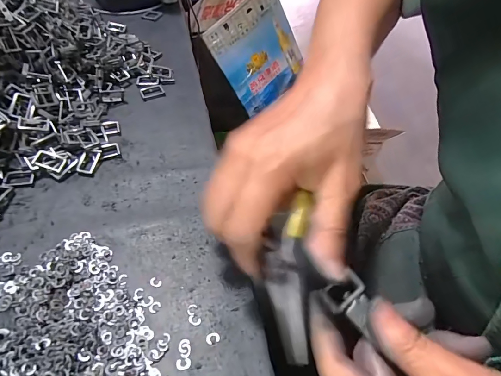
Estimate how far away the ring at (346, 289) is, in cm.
19.9
